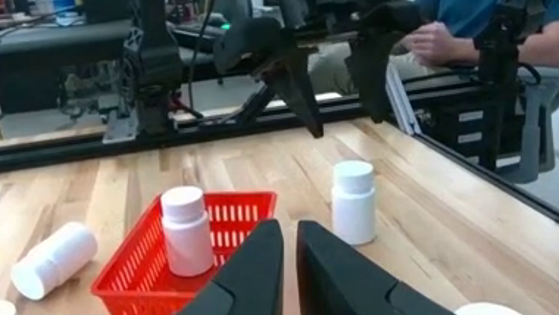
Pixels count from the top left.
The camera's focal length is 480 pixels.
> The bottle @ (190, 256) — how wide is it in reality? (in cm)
around 3.8cm
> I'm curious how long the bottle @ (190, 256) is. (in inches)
around 3.0in
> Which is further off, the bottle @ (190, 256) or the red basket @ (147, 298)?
the bottle
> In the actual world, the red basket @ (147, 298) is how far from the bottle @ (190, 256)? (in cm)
around 7.7cm
